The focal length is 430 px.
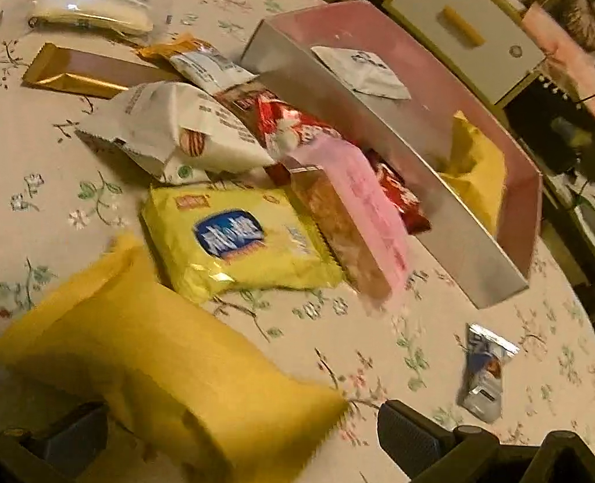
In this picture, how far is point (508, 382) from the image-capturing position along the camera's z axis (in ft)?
0.923

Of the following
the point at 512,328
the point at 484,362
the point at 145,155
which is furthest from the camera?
the point at 512,328

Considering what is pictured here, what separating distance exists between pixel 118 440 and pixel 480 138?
34.4cm

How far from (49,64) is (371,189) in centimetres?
20.1

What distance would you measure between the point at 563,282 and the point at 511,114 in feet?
2.214

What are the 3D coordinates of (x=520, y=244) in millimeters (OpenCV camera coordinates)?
(182, -3, 320)

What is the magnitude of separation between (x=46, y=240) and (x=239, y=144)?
10.1 cm

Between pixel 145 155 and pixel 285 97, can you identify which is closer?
pixel 145 155

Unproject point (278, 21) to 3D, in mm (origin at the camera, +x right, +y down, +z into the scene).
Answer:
(-9, -156, 278)

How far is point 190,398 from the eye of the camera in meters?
0.113

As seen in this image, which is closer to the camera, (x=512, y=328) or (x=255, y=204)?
(x=255, y=204)

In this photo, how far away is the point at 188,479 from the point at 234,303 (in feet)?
0.273

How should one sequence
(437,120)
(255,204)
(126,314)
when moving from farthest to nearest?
(437,120), (255,204), (126,314)

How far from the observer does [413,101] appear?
0.410 m

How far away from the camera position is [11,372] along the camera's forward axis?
13.3cm

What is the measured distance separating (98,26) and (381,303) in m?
0.259

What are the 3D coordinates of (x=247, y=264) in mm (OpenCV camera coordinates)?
(-21, 10, 182)

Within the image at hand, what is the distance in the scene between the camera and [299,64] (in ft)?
0.878

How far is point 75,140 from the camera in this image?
0.674ft

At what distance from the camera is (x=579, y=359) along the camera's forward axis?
0.366 meters

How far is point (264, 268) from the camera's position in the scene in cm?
18.7

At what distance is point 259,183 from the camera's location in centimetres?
22.4

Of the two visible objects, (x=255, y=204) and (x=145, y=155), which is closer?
(x=145, y=155)
